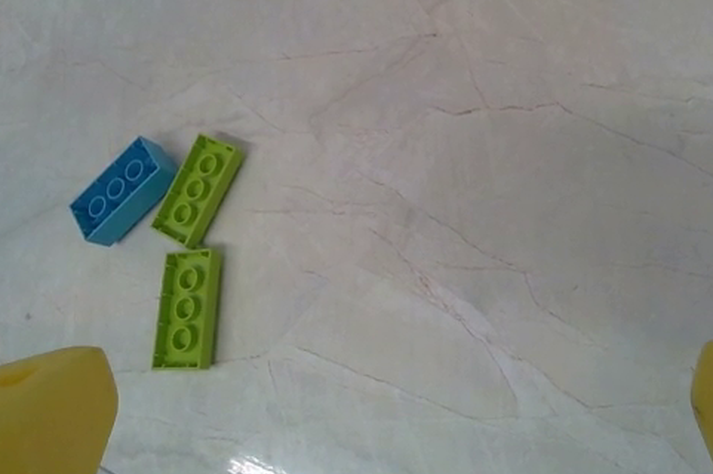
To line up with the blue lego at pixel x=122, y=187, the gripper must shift left.
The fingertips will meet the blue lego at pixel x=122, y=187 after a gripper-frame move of 16.9 cm left, 10.3 cm down and 24.3 cm forward.
